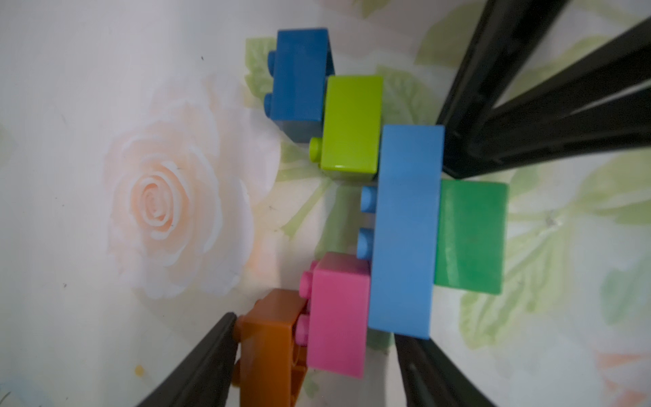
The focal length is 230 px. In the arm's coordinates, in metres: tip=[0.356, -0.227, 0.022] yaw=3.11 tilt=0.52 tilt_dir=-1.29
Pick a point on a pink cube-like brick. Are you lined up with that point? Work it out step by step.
Pink cube-like brick: at (335, 286)
Going straight down, the gripper lands at: (318, 326)
Gap right in the image ~ 0.008 m
Gap up in the image ~ 0.020 m
Image right, in the arm's axes = (cos(yaw), sin(yaw)) = (cos(3.11), sin(3.11)) = (-1.000, 0.032)
Image up, in the arm's axes = (-sin(yaw), cos(yaw)) = (-0.032, -1.000)
Move = gap right * image right + gap up * image up = 0.008 * (-1.000, 0.032) + 0.020 * (-0.032, -1.000) = (-0.009, -0.020) m
New position = tip + move = (0.356, -0.227) + (-0.009, -0.020) = (0.347, -0.247) m
Distance to move = sqrt((-0.009)**2 + (-0.020)**2) = 0.022 m
Lined up (within 0.02 m)? 0.022 >= 0.02, so no
